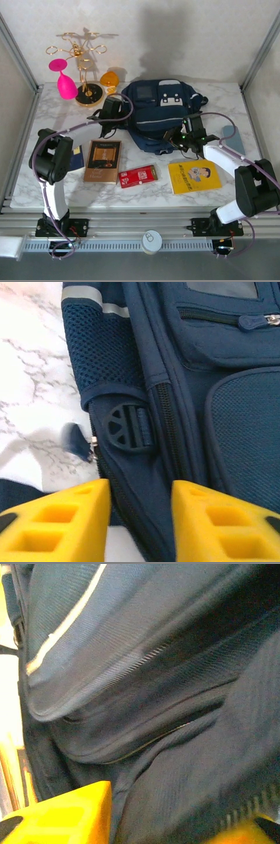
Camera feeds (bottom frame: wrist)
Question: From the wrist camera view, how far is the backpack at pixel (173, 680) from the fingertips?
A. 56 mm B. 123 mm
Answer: A. 56 mm

